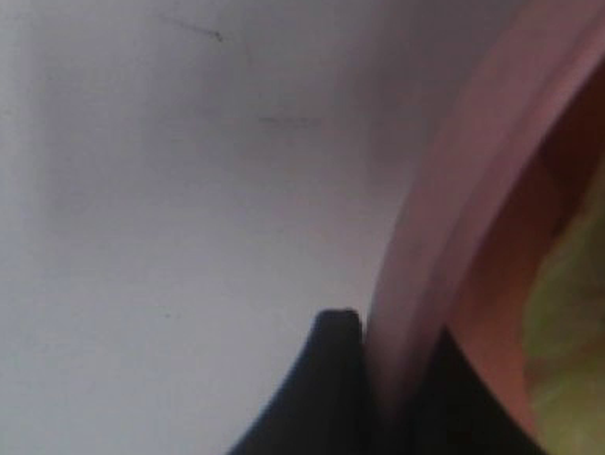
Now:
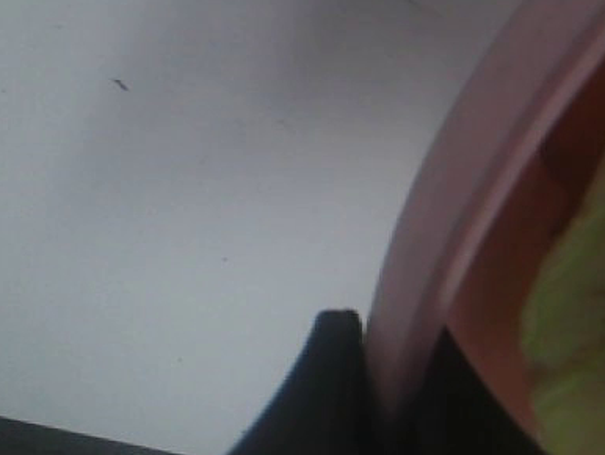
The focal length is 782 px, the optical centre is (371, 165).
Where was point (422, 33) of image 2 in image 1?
[303, 151]
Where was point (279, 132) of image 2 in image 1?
[169, 333]
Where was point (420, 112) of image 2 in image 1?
[349, 241]
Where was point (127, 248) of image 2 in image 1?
out of view
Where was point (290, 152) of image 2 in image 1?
[197, 349]
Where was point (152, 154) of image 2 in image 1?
[24, 411]
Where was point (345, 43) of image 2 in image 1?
[202, 202]
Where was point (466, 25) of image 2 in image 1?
[362, 117]
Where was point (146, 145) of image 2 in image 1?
[10, 405]
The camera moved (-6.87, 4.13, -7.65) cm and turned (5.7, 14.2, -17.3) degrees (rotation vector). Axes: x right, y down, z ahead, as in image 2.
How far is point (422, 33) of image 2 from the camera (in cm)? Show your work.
Match in image 1: (303, 151)
Lens distortion: small
Without the rotation = (303, 151) rotated by (-5.7, -14.2, 17.3) degrees = (98, 178)
Shift in x = 98 - 422 = -324 px
Pixels from centre = 98 - 371 = -273 px
Depth = (focal length * move right - pixels from centre * move ahead) / shift = (782 * (-6.87) - (-273) * (-7.65)) / (-324) = (-5372.34 - 2088.45) / (-324) = -7460.79 / (-324) = 23.0 cm
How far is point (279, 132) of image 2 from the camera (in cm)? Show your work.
Match in image 1: (169, 333)
Lens distortion: small
Without the rotation = (169, 333) rotated by (-5.7, -14.2, 17.3) degrees = (-124, 330)
Shift in x = -124 - 279 = -403 px
Pixels from centre = -124 - 371 = -495 px
Depth = (focal length * move right - pixels from centre * move ahead) / shift = (782 * (-6.87) - (-495) * (-7.65)) / (-403) = (-5372.34 - 3786.75) / (-403) = -9159.09 / (-403) = 22.7 cm
